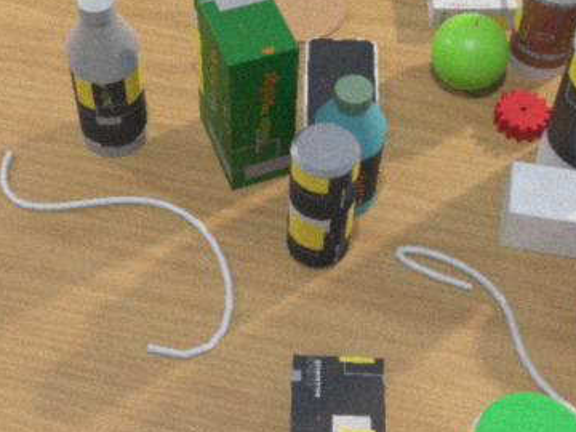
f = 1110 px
Is pixel (80, 96) less than 540 mm away from where the picture was taken? (yes/no) -> No.
How much distance lies between pixel (80, 96) and the gear at (520, 116), point to point, in mm? Leave out the unit. -> 395
Which of pixel (261, 104) and pixel (184, 84) is the camera farther from? -> pixel (184, 84)
